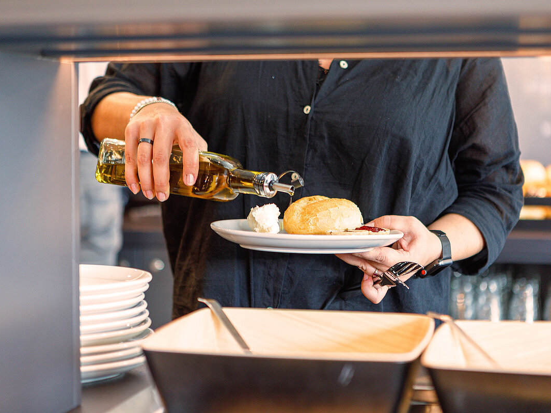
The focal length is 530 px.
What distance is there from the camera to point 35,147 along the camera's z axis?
56 cm

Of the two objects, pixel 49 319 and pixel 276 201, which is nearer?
pixel 49 319

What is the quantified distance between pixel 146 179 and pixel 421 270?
18.2 inches

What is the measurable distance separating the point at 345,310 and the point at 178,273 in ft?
1.23

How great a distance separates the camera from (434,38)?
418mm

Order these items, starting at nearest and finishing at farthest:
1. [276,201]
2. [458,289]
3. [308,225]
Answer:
[308,225], [276,201], [458,289]

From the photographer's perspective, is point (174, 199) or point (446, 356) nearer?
point (446, 356)

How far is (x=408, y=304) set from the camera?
1.10 m

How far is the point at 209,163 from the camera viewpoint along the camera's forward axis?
2.74ft

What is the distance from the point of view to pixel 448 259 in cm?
93

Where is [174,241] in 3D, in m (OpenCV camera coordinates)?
(-0.24, 0.08, 1.24)

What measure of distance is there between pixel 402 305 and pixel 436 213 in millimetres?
214

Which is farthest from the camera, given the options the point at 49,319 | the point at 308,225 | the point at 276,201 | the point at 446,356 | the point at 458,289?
the point at 458,289

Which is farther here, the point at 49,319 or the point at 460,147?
the point at 460,147

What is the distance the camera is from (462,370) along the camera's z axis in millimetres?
369

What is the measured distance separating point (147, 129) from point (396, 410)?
456 mm

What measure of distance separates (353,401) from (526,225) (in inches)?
88.7

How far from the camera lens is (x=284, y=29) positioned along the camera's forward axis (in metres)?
0.40

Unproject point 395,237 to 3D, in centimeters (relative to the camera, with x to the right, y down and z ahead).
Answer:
(17, 5, 77)

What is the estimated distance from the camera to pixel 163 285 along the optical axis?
271 centimetres

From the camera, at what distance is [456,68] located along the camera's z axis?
1.09m

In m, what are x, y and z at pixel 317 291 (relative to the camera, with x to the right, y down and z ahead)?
(0.08, 0.17, 1.06)

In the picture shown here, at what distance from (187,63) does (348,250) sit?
629 mm
